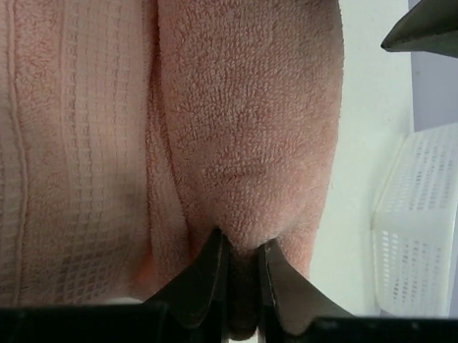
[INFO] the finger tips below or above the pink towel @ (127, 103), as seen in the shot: below
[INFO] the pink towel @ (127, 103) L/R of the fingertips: left
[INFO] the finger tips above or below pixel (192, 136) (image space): below
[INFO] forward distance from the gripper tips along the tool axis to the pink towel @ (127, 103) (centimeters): 2.6
